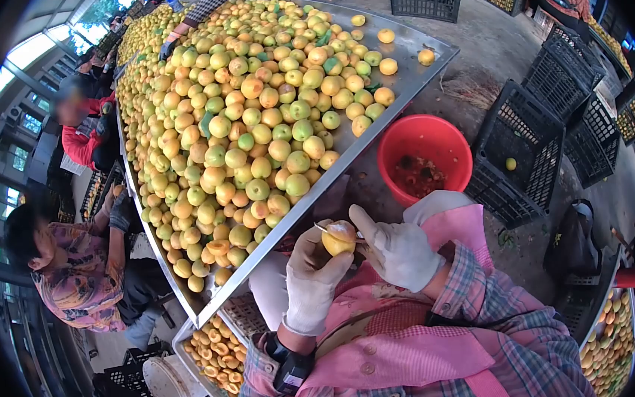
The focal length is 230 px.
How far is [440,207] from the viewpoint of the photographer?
1.307 feet

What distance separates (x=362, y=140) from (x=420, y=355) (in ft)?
1.326

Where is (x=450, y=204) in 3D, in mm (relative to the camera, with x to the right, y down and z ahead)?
(251, 9, 381)

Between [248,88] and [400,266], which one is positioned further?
[248,88]

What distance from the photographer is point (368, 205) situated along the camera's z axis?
2.837 ft

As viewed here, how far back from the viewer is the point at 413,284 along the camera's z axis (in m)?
0.281

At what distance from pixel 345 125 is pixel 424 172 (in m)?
0.471

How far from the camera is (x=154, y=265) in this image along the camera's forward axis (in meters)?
0.630

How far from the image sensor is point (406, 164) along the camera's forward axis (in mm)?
873

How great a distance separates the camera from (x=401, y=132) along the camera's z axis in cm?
69.3

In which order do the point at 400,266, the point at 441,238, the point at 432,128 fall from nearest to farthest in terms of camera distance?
1. the point at 400,266
2. the point at 441,238
3. the point at 432,128

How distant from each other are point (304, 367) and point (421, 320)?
0.189m

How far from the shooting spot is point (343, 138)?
540mm

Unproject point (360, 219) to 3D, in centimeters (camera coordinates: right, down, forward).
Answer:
(5.3, 2.6, 27.8)

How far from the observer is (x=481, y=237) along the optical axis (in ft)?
1.230

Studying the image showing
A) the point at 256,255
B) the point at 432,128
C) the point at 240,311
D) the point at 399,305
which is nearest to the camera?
the point at 399,305

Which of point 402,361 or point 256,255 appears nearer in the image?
point 402,361

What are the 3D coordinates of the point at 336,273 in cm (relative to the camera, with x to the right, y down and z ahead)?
(2.3, 8.8, 26.0)

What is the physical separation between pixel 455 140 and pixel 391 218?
0.377m

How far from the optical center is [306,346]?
10.46 inches

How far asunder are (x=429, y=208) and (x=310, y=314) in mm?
327

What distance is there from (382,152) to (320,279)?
0.496 m
